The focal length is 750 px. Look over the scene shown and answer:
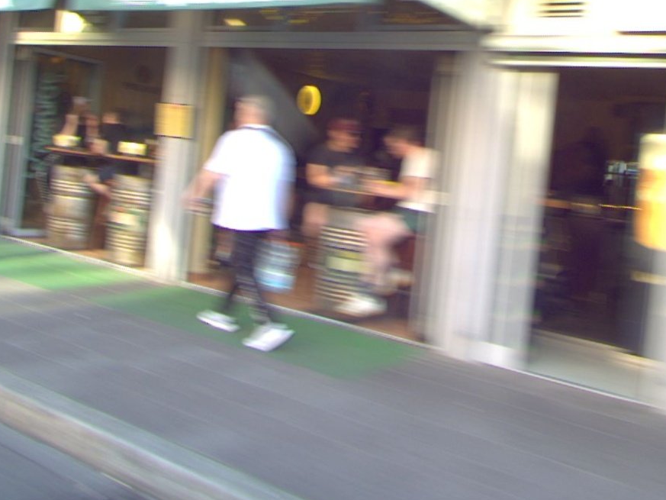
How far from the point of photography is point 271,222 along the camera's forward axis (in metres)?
5.54

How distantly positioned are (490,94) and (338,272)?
78.0 inches

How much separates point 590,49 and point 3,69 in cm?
734

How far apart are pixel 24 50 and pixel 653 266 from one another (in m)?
7.49

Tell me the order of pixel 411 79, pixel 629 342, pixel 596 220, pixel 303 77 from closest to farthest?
1. pixel 629 342
2. pixel 596 220
3. pixel 411 79
4. pixel 303 77

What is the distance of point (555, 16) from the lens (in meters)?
5.02

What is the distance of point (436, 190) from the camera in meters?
5.80

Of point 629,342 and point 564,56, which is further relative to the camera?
point 629,342

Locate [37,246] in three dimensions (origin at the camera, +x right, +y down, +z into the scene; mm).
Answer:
(-3322, -66, 9175)

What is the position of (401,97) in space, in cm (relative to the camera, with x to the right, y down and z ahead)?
(153, -325, 1646)

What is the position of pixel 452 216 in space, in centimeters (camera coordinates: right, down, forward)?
(91, -24, 562)

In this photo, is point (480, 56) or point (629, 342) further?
point (629, 342)

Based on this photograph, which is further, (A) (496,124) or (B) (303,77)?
(B) (303,77)

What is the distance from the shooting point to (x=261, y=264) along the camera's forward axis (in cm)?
558

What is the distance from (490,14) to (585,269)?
14.1 ft

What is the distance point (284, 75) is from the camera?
15.4 metres

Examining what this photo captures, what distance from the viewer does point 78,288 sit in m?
7.22

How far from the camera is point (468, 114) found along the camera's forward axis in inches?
215

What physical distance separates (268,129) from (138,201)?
2.95 m

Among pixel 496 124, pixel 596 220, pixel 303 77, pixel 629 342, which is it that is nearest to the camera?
pixel 496 124

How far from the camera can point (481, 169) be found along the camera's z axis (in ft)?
17.6

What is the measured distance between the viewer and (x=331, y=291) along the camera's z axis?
6509 millimetres

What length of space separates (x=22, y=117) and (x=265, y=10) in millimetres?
5369
